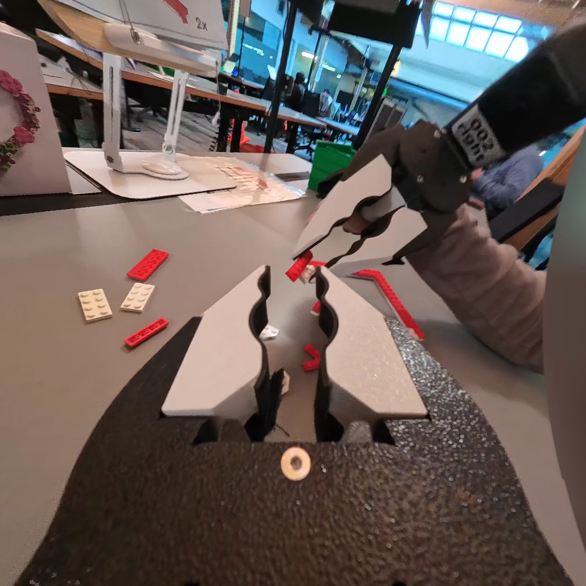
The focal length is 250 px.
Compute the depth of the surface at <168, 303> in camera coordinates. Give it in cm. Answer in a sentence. The distance from the camera to the surface at <168, 303> is 22.2 centimetres.
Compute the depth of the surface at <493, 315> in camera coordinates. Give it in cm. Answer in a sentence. The distance from the camera to the surface at <493, 315> is 28.7 centimetres.
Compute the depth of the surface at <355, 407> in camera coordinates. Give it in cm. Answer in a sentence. The distance from the camera to the surface at <355, 407> is 6.6 centimetres.
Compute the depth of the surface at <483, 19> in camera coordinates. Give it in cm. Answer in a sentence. The distance from the camera to the surface at <483, 19> is 461.6 centimetres.
